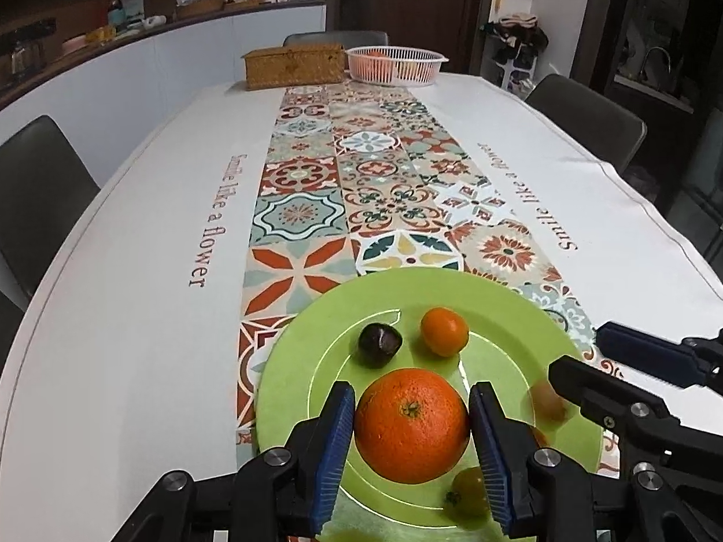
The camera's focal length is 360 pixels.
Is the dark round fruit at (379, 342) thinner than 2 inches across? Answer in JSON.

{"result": true}

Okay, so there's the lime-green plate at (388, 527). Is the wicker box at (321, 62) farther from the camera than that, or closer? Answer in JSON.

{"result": "farther"}

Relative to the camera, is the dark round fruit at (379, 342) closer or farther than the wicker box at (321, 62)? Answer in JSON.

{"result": "closer"}

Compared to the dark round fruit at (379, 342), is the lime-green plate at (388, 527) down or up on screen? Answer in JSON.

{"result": "down"}

